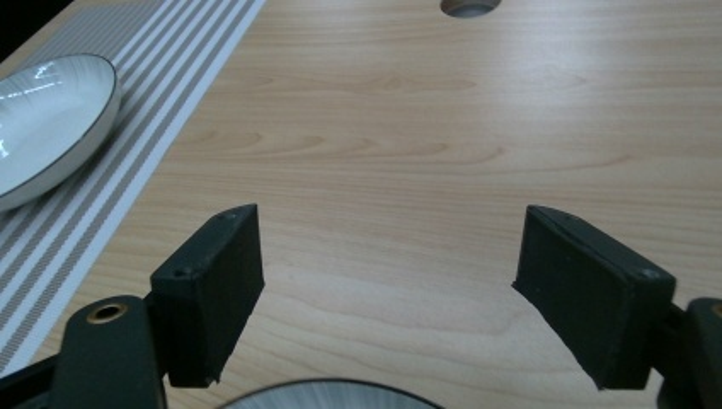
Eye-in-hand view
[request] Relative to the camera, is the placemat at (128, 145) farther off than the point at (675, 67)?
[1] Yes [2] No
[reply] 1
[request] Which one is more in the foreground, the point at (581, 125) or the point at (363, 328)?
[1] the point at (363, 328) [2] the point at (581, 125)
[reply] 1
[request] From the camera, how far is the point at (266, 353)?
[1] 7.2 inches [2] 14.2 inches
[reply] 1
